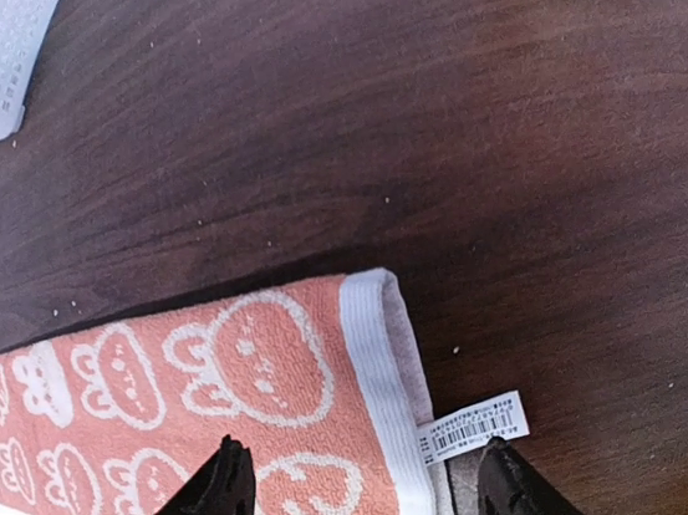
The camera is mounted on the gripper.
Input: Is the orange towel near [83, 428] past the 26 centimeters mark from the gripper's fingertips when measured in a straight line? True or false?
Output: False
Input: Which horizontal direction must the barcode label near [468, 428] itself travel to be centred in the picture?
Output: Left
